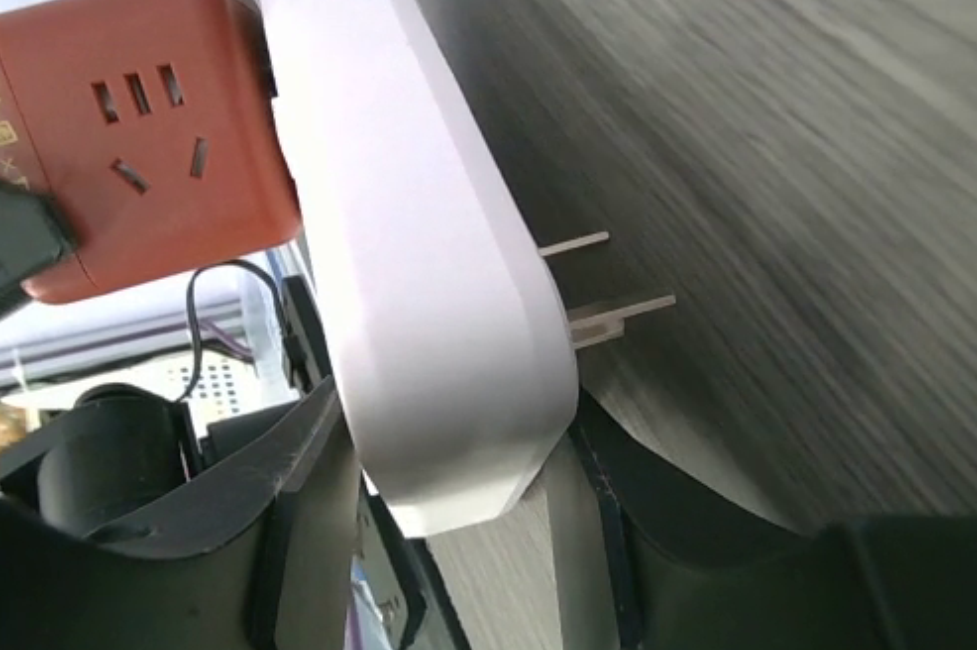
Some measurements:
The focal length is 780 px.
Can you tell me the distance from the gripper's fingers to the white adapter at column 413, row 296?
49 mm.
